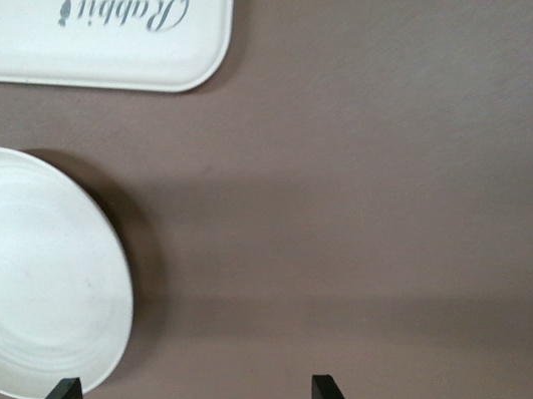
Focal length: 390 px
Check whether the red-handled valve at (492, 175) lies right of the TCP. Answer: I can't tell, because I don't see any red-handled valve.
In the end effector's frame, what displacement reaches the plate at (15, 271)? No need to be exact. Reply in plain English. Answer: The plate at (15, 271) is 15 cm left, 2 cm up and 15 cm forward.
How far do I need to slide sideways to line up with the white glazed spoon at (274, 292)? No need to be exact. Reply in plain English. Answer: I can't see the white glazed spoon here.
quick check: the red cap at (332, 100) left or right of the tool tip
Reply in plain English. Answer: No red cap in view, so I can't say.
